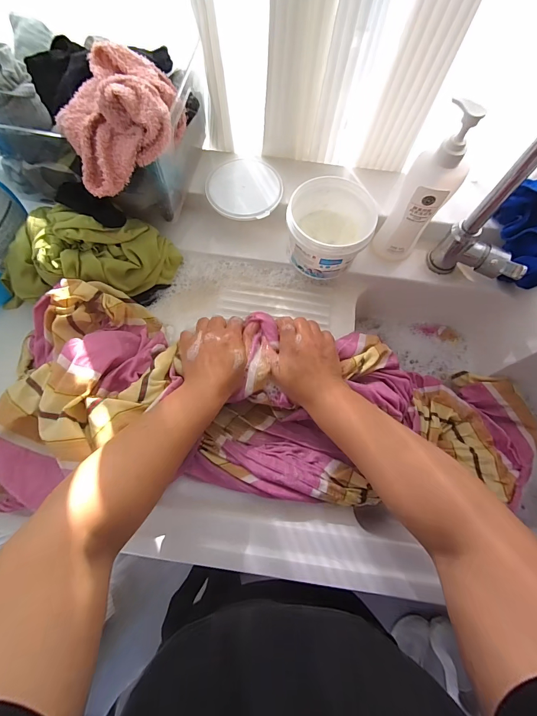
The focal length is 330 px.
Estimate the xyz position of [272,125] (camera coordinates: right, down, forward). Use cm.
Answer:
(0.6, -36.3, 50.0)

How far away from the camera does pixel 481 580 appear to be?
0.861 feet

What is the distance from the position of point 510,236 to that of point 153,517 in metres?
0.660

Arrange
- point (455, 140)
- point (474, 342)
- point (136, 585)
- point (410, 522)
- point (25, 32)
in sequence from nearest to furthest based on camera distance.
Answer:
1. point (410, 522)
2. point (455, 140)
3. point (25, 32)
4. point (474, 342)
5. point (136, 585)

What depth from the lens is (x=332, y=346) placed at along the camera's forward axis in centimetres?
46.0

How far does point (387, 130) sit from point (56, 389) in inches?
23.26

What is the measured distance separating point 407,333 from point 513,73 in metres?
0.428

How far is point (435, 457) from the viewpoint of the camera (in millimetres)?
339

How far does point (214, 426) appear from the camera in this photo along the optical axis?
466mm

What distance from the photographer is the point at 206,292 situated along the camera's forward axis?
0.545 meters

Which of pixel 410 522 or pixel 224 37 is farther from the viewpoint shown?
pixel 224 37

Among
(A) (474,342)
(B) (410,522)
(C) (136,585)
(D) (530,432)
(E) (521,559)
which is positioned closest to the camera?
(E) (521,559)

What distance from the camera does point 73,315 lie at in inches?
17.73

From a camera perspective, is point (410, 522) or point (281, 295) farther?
point (281, 295)

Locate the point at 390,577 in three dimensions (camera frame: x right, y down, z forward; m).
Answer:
(0.145, 0.261, 0.420)

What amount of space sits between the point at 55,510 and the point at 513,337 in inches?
25.99

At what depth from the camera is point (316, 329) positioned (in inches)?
18.26

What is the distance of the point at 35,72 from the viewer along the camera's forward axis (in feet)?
1.410

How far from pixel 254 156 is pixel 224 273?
0.224m

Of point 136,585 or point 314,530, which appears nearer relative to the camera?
point 314,530

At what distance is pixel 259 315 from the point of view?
0.455 m

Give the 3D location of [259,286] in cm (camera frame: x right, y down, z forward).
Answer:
(-1.6, -12.3, 55.5)

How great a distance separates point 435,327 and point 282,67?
49.8 centimetres
